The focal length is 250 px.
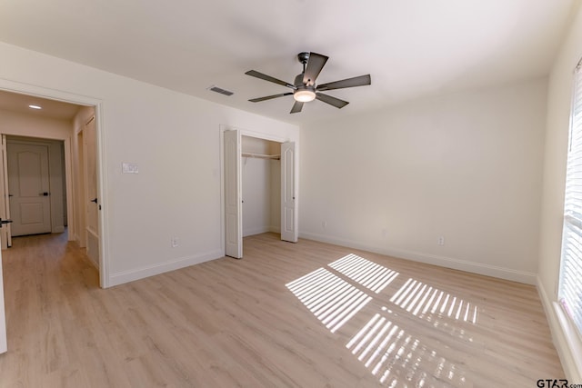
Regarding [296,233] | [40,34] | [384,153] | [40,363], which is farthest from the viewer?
[296,233]

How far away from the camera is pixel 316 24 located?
202 centimetres

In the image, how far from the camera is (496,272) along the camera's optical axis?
3.35 m

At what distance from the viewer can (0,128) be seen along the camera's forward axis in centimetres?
446

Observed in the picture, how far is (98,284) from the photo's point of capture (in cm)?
306

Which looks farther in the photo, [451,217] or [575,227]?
[451,217]

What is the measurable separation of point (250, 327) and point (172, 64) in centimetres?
286

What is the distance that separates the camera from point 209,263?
12.8 feet

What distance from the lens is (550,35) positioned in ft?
7.11

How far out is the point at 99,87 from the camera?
291 cm

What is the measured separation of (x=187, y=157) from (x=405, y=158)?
349 centimetres

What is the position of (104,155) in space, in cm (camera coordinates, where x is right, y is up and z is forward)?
(-227, 46, 298)

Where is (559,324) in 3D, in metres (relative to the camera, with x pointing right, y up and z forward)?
(2.04, -0.99, 1.87)

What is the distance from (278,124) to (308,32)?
3066 mm

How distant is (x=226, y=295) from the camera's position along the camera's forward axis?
2.80m

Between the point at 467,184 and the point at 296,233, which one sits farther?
the point at 296,233

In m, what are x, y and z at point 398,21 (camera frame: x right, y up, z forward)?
(0.87, 1.40, 1.99)

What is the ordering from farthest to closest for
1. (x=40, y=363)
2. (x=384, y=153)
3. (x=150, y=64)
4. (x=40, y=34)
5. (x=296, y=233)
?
1. (x=296, y=233)
2. (x=384, y=153)
3. (x=150, y=64)
4. (x=40, y=34)
5. (x=40, y=363)

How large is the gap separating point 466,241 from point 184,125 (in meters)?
4.49

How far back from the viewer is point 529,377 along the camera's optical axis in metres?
1.64

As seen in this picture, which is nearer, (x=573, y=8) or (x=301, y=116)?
(x=573, y=8)

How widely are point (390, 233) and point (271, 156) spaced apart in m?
3.08

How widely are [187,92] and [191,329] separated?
10.1 feet
